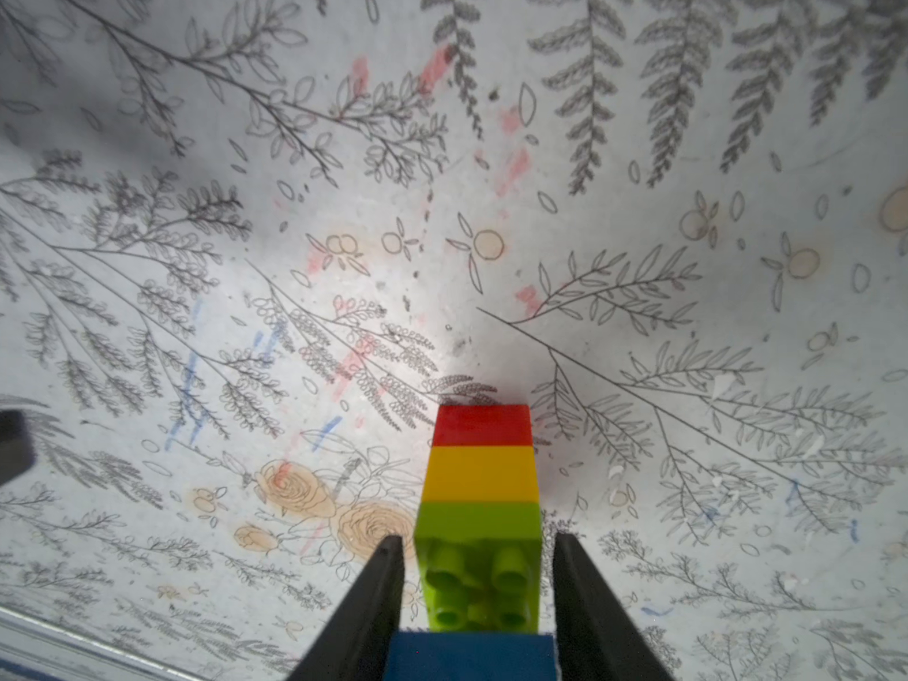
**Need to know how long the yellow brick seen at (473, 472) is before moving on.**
1.2 inches

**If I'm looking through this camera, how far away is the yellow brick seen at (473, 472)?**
4.3 inches

